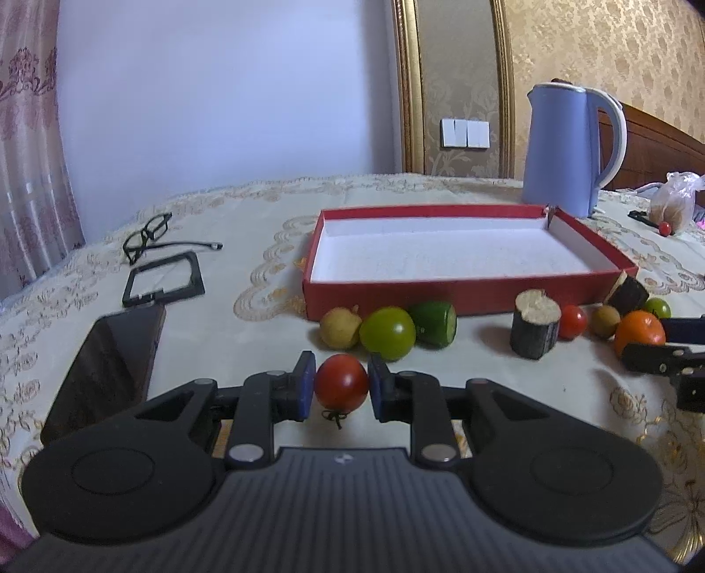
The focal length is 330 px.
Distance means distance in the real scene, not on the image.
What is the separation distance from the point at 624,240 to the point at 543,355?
0.348m

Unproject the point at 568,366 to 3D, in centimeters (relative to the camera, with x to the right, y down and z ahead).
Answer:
(15.2, 5.9, 17.8)

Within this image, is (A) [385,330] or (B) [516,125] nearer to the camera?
(A) [385,330]

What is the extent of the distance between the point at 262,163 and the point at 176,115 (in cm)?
34.9

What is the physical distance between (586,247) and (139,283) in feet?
1.725

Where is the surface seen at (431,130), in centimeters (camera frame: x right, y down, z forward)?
(27.4, -46.0, 92.2)

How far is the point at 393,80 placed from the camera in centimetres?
88.5

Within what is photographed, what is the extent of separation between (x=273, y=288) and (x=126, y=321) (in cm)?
14.4

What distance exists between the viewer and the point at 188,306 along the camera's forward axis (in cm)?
28.4

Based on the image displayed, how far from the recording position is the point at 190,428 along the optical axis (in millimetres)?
66

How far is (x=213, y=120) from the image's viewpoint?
0.907 m

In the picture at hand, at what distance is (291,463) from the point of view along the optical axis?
0.057m

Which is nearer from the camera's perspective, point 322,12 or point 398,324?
point 398,324

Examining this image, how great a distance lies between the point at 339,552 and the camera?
0.036 meters

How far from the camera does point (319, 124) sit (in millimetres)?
962

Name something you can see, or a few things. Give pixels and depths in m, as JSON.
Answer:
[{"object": "embroidered tablecloth", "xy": [247, 247], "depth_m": 0.402}]

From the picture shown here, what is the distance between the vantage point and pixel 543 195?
482 millimetres

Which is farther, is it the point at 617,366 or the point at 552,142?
the point at 552,142
